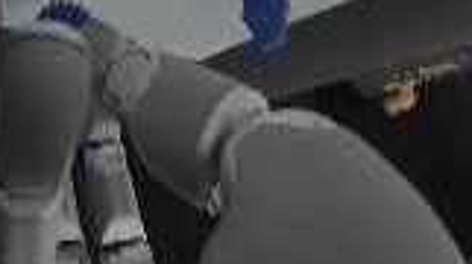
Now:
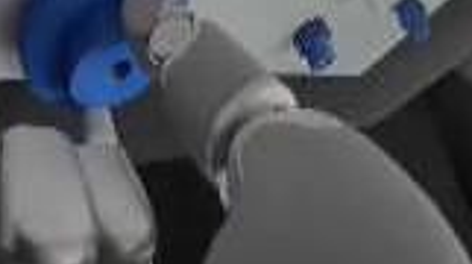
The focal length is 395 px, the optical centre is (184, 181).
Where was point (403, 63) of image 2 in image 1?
[270, 58]
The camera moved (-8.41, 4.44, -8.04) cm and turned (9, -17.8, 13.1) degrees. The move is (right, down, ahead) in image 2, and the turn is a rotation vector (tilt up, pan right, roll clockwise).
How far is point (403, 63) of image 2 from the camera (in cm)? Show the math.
In image 1: (270, 58)
Lens distortion: too large to triangulate
Estimated depth ≈ 41.4 cm
